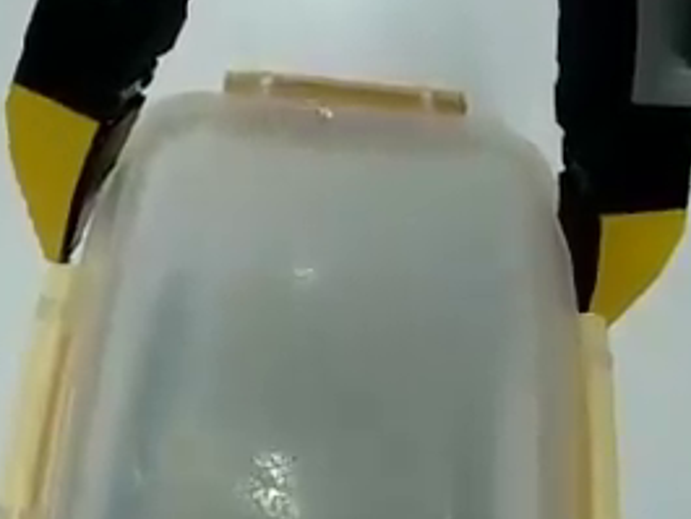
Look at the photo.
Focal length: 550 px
Q1. Is the surface at 415,517 at a shallower depth than the surface at 392,288? (yes/no)
A1. yes

Q2. What's the distance to the surface at 366,431 from the camera position? In centimeters, please.
A2. ~14.6 cm

Q3. Depth of the surface at 189,408 from the viewer? In centimeters, please.
A3. ~14.3 cm

Q4. what is distance of the surface at 496,105 to the camera
In centimeters, please.
A4. ~24.3 cm

Q5. What's the camera depth reading for the surface at 225,455? In centimeters, please.
A5. ~13.9 cm

Q6. For this image, determine the depth of the surface at 541,14. In centimeters, please.
A6. ~29.7 cm

Q7. distance from the surface at 496,105 to the surface at 415,517? In centimeters, please.
A7. ~18.4 cm

Q8. How far apart are the surface at 392,288 and the surface at 541,14 in real space, point to point? In centimeters, please.
A8. ~23.2 cm

